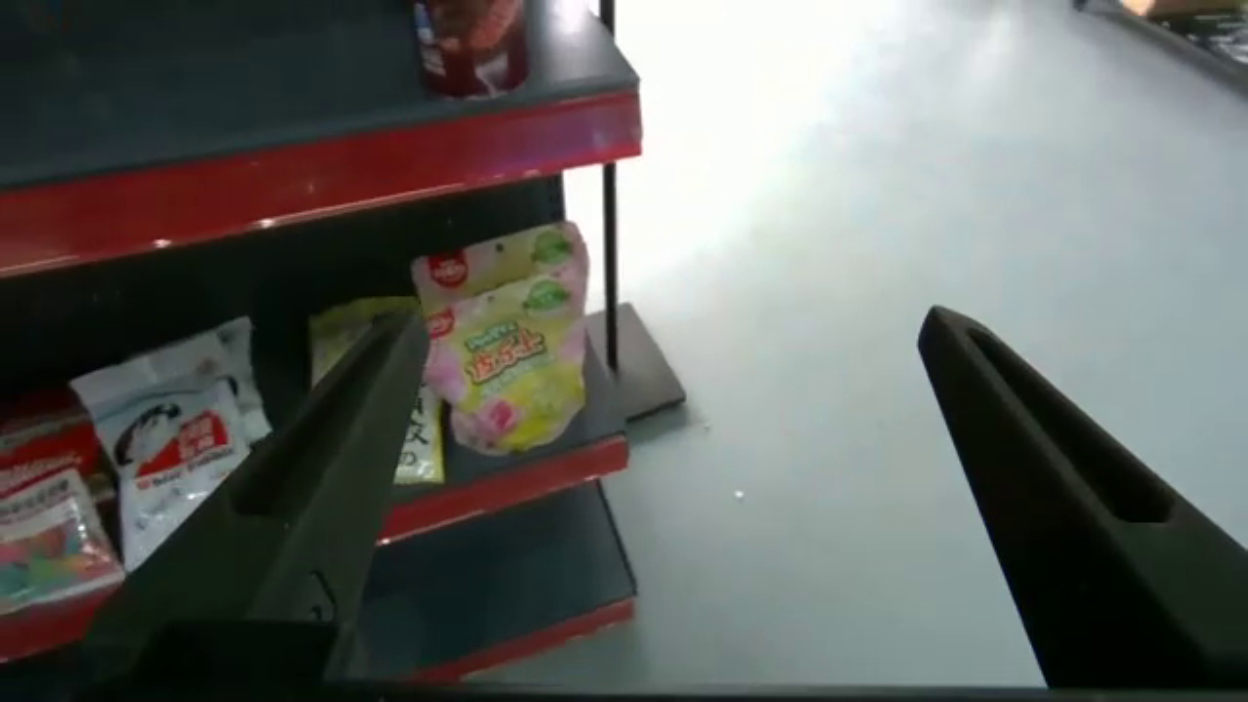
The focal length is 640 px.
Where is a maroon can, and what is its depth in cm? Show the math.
Position in the image: (470, 30)
Edges: (420, 48), (525, 48)
Size in the image = 525 − 420 = 105 px
Physical size ≈ 5.9 cm
Distance = focal length × physical size / size in the image = 640 × 5.9 / 105 = 36.0 cm
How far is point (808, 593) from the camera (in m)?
1.290
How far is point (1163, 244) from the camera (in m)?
2.021
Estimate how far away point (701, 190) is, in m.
1.992
